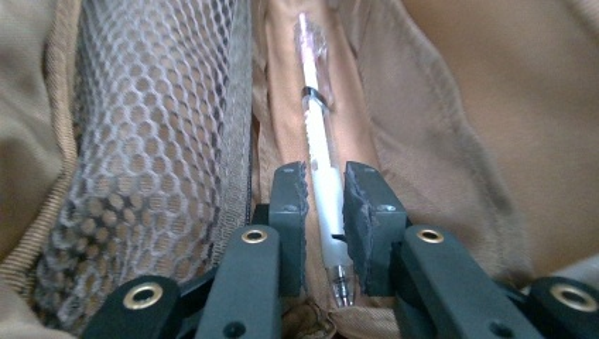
[request] Estimate the distance between the camera and the point at column 113, row 318. Reply in plain English.
[reply] The camera sees the point at column 113, row 318 at a depth of 50 mm.
[request] For this image, determine the depth of the point at column 140, row 307. Reply in plain English.
[reply] The z-distance from the camera to the point at column 140, row 307 is 52 mm.
[request] Please report the distance between the lens and the point at column 126, row 321. Reply in plain English.
[reply] The camera's distance to the point at column 126, row 321 comes out to 49 mm.
[request] Which is closest to the camera between the point at column 129, row 314 and the point at column 380, row 236? Reply in plain English.
[reply] Of the point at column 380, row 236 and the point at column 129, row 314, the one nearer the lens is the point at column 129, row 314.
[request] Work out how far the point at column 379, row 221 is from the camera's viewpoint. Reply in plain English.
[reply] Along the camera's viewing axis, the point at column 379, row 221 is 70 mm out.
[request] What's the length of the vector from the point at column 126, row 321 to the point at column 140, row 307? Reply in plain English.
[reply] Taking depth into account, the point at column 126, row 321 and the point at column 140, row 307 are 3 mm apart.
